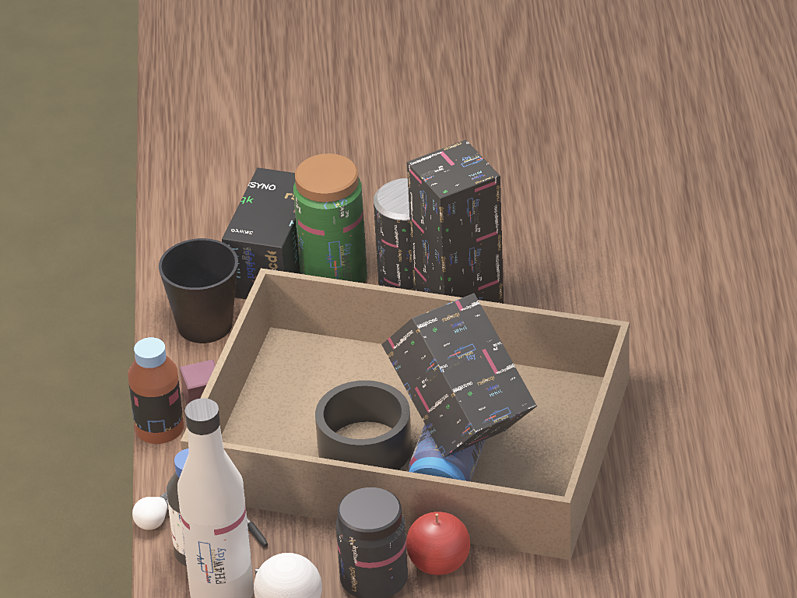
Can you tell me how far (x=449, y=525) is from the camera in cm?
299.8

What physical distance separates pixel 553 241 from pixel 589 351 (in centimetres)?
21.8

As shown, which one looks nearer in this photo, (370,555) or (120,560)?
(370,555)

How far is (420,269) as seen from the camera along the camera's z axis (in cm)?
325.6

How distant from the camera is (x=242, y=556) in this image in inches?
116.80

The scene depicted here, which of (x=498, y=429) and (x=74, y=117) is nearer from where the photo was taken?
(x=498, y=429)

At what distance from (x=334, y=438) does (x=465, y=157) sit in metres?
0.315

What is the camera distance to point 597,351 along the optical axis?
10.494 feet

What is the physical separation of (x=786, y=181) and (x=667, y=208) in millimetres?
135

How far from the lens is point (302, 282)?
10.646 ft

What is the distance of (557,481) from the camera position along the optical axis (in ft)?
10.200

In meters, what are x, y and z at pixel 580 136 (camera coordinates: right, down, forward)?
(0.198, -0.177, 3.520)

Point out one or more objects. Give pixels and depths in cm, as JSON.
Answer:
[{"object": "box", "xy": [456, 223], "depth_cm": 317.1}, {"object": "jar", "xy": [371, 543], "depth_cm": 295.1}]

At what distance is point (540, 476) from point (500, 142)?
52.9 centimetres

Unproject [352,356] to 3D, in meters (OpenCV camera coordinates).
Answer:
(-0.046, 0.058, 3.259)

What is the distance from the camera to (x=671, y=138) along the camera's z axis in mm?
3510

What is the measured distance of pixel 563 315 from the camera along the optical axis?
318.3 cm

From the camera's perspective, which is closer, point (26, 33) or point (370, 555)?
point (370, 555)
